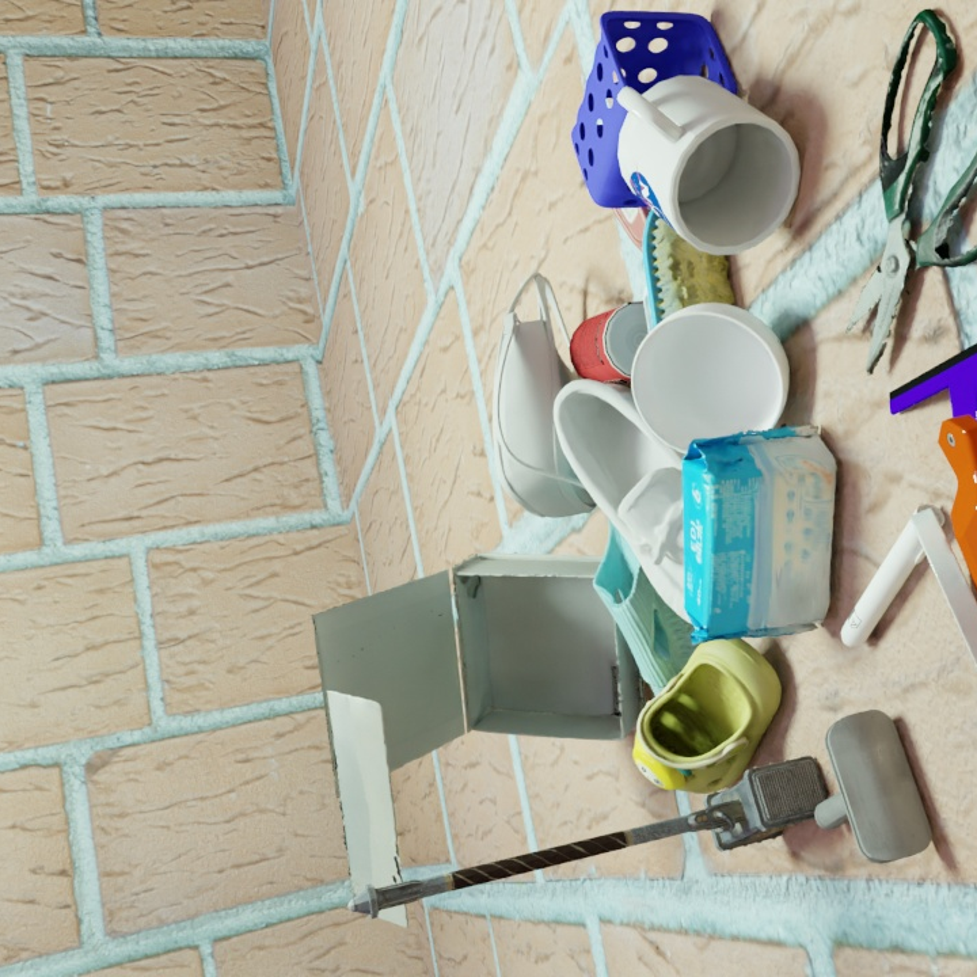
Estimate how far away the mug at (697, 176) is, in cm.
80.4
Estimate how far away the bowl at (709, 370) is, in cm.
84.6
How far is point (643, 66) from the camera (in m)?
0.86
